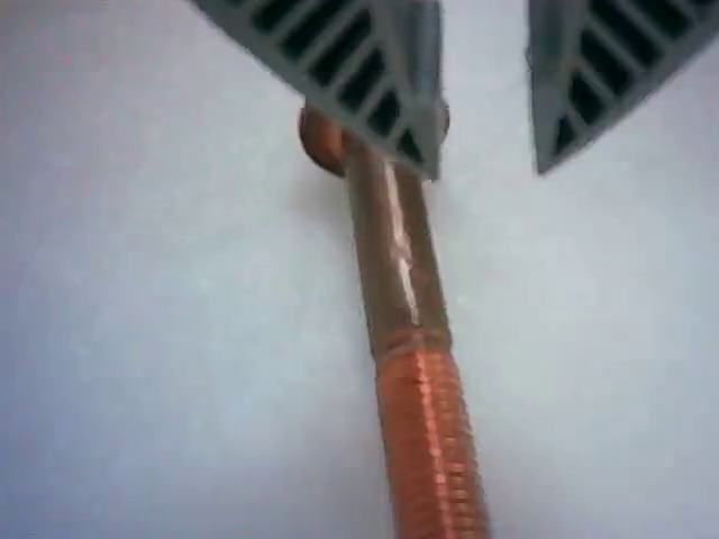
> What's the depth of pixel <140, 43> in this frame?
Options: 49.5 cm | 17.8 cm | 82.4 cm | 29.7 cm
17.8 cm
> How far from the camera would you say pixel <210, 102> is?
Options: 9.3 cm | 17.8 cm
17.8 cm
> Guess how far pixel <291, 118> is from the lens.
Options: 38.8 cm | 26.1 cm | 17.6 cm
17.6 cm
